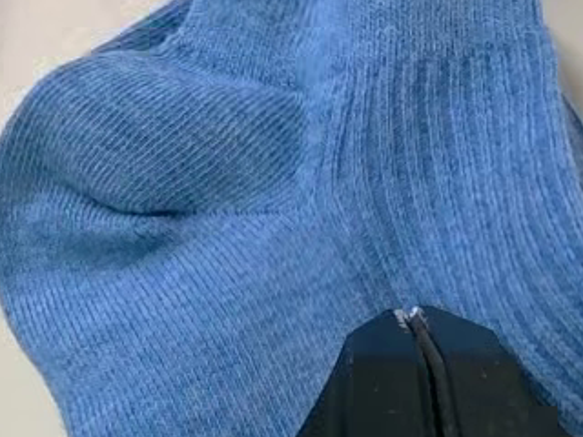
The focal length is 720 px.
Query: What is the distance between the camera and the surface at x=61, y=212? [metres]
Result: 0.128 m.
Query: Tell me the distance from the viewpoint to the surface at x=163, y=241. [metres]
Result: 0.123 m.
Query: How much farther into the scene does the surface at x=166, y=166 lie than the surface at x=398, y=304? [metres]
Result: 0.024 m.
Query: The surface at x=177, y=104 is how far from the surface at x=558, y=246? [metres]
Result: 0.069 m.
Query: What is the depth value of the surface at x=177, y=104? [metres]
Result: 0.126 m.
Query: Estimate the camera's range to the surface at x=558, y=246. [metres]
Result: 0.090 m.
